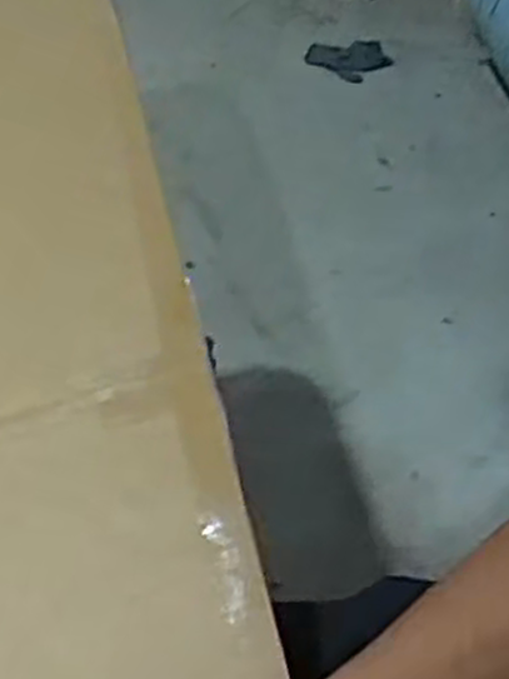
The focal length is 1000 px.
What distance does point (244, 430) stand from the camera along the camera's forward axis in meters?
1.378

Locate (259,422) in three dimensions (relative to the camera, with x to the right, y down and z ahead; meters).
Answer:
(0.008, 0.113, 1.386)

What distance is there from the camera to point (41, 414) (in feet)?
2.039

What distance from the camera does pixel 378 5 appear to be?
6.749ft

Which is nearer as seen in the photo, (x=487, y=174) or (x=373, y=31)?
(x=487, y=174)

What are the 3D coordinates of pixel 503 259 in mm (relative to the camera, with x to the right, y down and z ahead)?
(416, -133, 1644)

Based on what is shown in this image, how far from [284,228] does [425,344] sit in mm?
305

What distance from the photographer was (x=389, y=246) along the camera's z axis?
1653 millimetres

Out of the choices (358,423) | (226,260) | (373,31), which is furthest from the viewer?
(373,31)

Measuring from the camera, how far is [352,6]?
2041 millimetres

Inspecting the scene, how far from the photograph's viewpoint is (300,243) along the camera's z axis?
1617mm

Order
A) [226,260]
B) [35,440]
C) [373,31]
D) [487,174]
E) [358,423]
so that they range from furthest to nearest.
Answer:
[373,31]
[487,174]
[226,260]
[358,423]
[35,440]

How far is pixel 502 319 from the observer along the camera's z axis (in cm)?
155.5

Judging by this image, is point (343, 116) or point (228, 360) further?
point (343, 116)

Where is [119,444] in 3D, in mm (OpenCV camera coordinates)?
(-81, 63, 612)

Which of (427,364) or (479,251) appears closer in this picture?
(427,364)

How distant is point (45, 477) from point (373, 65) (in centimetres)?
149.2

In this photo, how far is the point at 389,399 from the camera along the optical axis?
4.753 ft

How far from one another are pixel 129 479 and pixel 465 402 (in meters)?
0.926

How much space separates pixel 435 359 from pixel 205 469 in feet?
3.119

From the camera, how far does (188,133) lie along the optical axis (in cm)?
176.3

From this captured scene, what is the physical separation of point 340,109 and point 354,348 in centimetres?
54.0

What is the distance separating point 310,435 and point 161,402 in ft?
2.604
